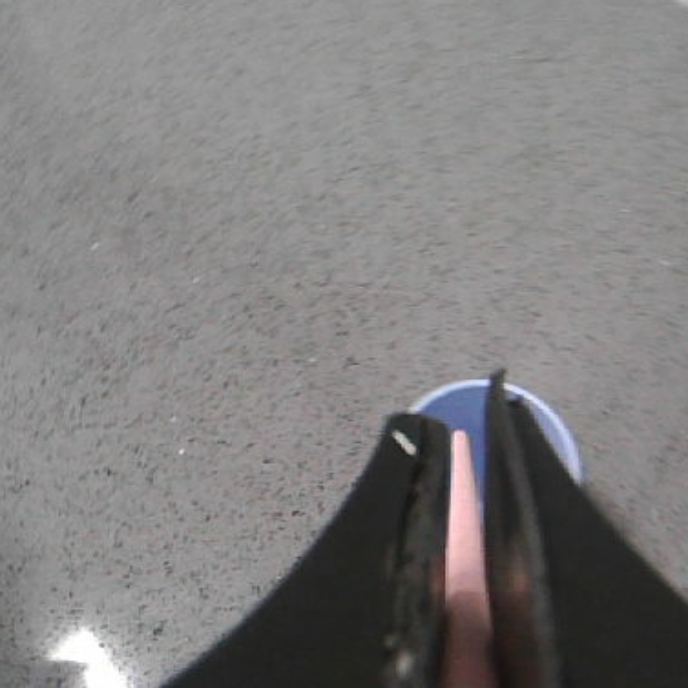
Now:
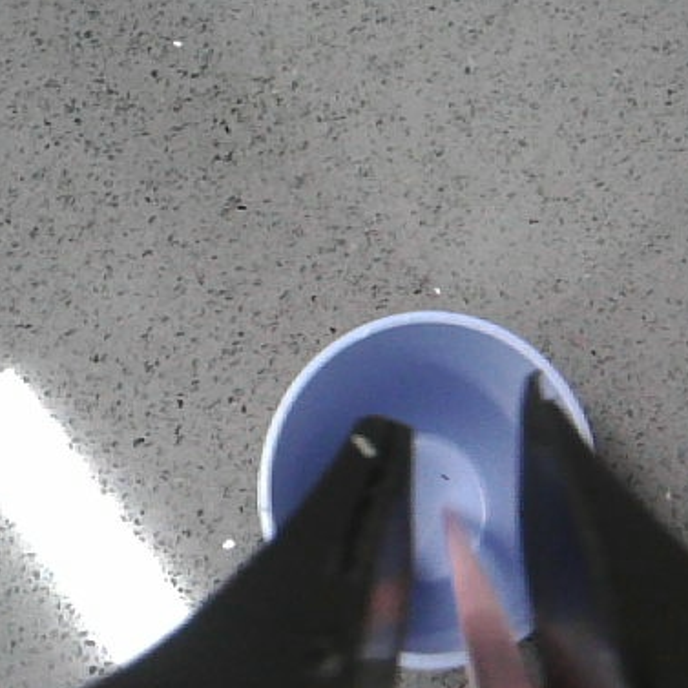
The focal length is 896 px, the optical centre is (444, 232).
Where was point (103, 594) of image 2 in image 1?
hidden
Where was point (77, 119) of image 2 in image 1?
[250, 315]
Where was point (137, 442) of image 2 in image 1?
[294, 513]
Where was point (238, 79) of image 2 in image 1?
[350, 285]
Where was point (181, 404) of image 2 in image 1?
[322, 488]
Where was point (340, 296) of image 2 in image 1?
hidden
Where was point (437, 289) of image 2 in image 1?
hidden
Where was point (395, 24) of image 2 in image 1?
[449, 247]
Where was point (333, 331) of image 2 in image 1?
hidden
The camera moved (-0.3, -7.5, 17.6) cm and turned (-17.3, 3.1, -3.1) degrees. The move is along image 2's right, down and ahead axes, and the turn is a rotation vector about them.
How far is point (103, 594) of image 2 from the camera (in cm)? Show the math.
In image 1: hidden, so can't triangulate
Depth by eye ≈ 29.0 cm
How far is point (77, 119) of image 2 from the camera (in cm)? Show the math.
In image 1: (250, 315)
Lens distortion: small
With the camera's turn undone = (250, 315) rotated by (17.3, -3.1, 3.1) degrees = (197, 28)
Shift in x = 197 − 77 = 120 px
Pixels from centre = 197 − 444 = -247 px
Depth = (focal length × move right − pixels from centre × move ahead) / shift = (896 × (-0.3) − (-247) × 17.6) / 120 = (-268.8 − (-4347.2)) / 120 = 4078.4 / 120 = 34.0 cm
